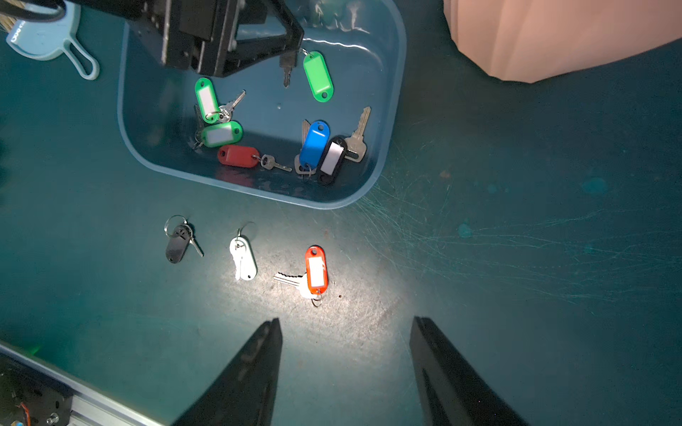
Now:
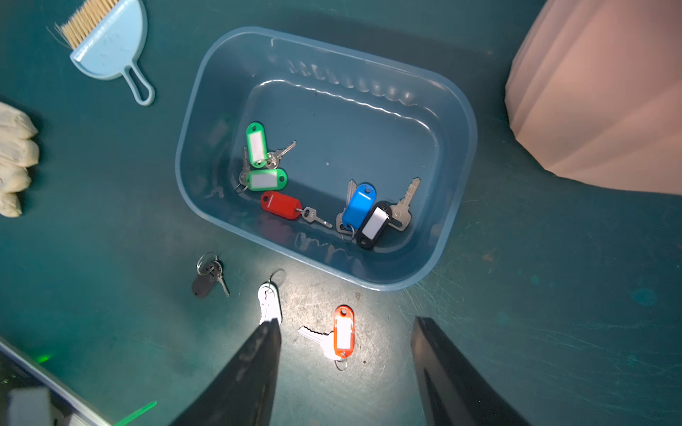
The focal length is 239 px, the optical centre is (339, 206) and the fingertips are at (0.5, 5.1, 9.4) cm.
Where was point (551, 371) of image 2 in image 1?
[515, 273]
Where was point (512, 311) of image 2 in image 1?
[473, 222]
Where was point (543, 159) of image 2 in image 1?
[483, 65]
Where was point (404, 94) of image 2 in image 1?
[342, 19]
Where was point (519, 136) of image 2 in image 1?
[460, 46]
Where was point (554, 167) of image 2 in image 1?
[493, 71]
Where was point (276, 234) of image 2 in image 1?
[236, 180]
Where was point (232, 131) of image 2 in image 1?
[181, 91]
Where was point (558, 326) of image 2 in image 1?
[517, 229]
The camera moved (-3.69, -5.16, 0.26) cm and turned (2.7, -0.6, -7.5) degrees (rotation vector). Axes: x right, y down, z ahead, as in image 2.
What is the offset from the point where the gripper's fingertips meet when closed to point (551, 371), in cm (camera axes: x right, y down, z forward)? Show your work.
Same point in image 1: (515, 273)
Lens distortion: small, but non-square pixels can throw off triangulation
Depth ≈ 22.6 cm
Right of the camera ≈ 20.1 cm
Down from the camera ≈ 14.7 cm
From the fingertips = (right, down, depth) - fingertips = (20.1, 14.7, 22.6) - (0.5, 5.1, 9.4) = (19.6, 9.6, 13.2) cm
Between the fingers? no
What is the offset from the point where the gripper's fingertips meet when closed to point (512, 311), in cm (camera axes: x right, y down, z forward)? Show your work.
Same point in image 1: (473, 222)
Lens distortion: small, but non-square pixels can throw off triangulation
Depth ≈ 23.1 cm
Right of the camera ≈ 16.8 cm
Down from the camera ≈ 9.5 cm
From the fingertips = (right, down, depth) - fingertips = (16.8, 9.5, 23.1) - (0.5, 5.1, 9.4) = (16.3, 4.4, 13.7) cm
Between the fingers? no
